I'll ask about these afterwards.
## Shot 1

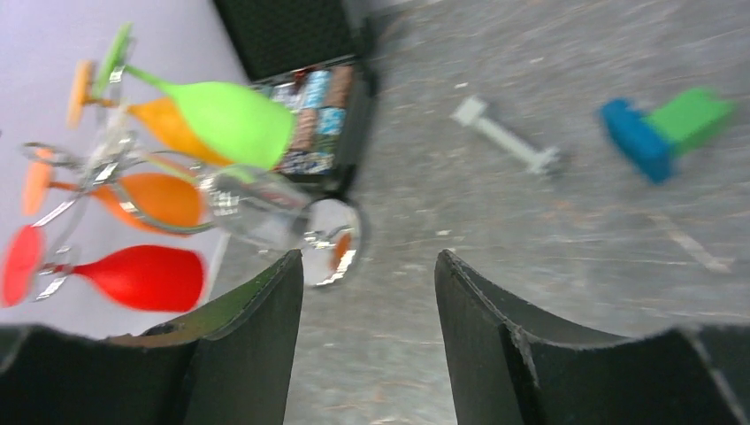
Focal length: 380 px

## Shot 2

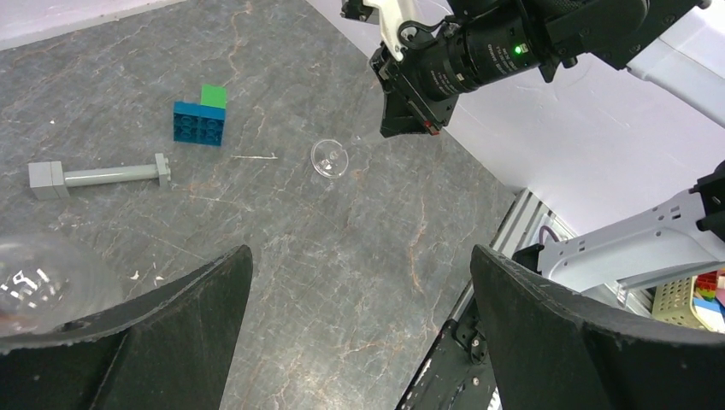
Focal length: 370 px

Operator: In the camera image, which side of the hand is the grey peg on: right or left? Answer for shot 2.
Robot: left
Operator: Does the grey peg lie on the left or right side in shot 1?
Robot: right
